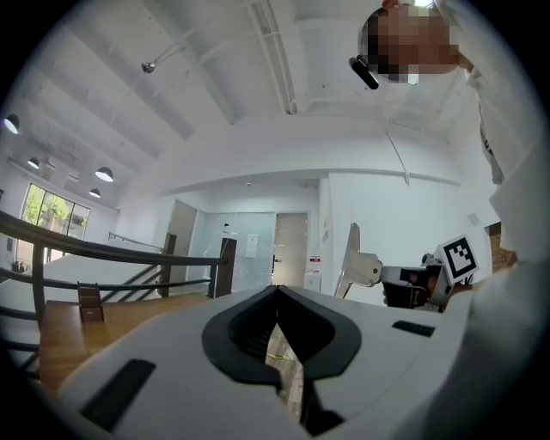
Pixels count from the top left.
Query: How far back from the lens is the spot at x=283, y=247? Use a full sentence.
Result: Measured from the camera, the spot at x=283, y=247 is 11.4 ft away.
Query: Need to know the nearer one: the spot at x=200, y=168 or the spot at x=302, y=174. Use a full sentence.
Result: Checking the spot at x=200, y=168 against the spot at x=302, y=174, the one with less depth is the spot at x=302, y=174.
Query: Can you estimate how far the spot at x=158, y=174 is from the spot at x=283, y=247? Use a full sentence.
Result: The straight-line distance between the spot at x=283, y=247 and the spot at x=158, y=174 is 12.7 ft.
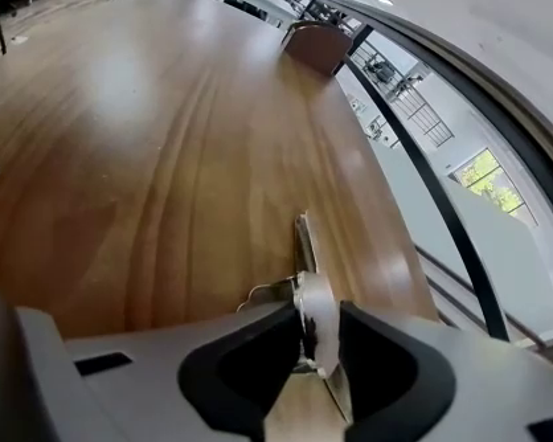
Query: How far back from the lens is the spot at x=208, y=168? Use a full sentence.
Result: Measured from the camera, the spot at x=208, y=168 is 0.5 ft away.
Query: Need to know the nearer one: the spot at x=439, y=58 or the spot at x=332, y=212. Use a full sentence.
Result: Checking the spot at x=439, y=58 against the spot at x=332, y=212, the one with less depth is the spot at x=332, y=212.
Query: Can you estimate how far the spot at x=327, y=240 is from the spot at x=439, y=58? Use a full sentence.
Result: The straight-line distance between the spot at x=439, y=58 and the spot at x=327, y=240 is 1.6 ft.
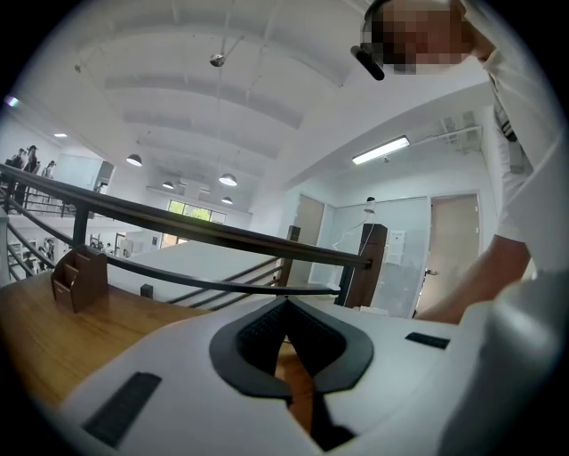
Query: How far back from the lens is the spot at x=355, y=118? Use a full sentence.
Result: Measured from the camera, the spot at x=355, y=118 is 3.7 ft away.
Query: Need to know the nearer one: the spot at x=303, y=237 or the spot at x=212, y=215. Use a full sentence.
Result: Checking the spot at x=303, y=237 against the spot at x=212, y=215, the one with less depth is the spot at x=303, y=237.
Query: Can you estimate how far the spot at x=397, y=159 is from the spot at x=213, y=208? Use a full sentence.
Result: The straight-line distance between the spot at x=213, y=208 and the spot at x=397, y=159 is 22.7 ft.
